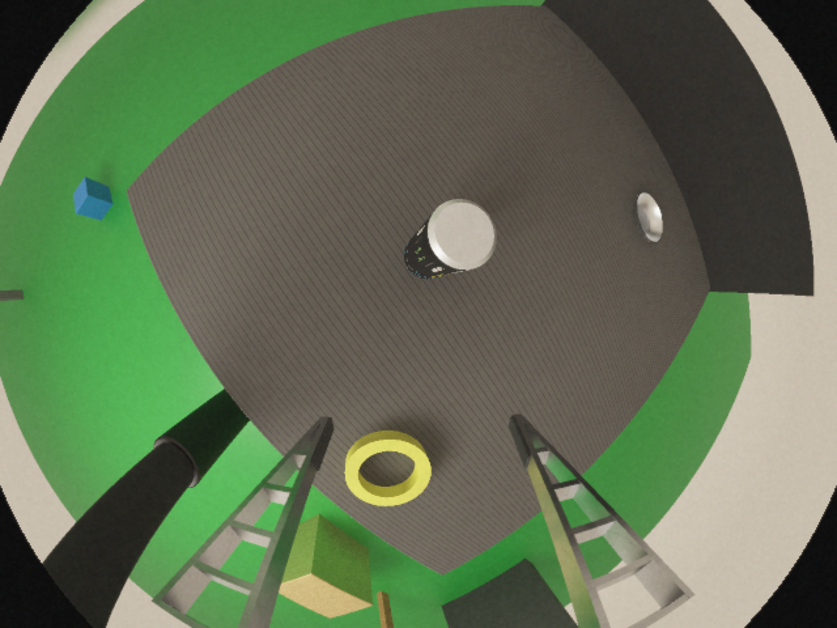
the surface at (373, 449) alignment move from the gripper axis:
0.055 m to the left; 0.153 m down.
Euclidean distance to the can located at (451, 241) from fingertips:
0.122 m.
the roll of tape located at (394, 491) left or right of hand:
Left.
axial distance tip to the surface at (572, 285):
0.251 m.
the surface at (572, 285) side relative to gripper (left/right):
Right.
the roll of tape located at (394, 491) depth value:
0.323 m.
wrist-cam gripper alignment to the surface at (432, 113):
0.017 m to the right; 0.251 m up.
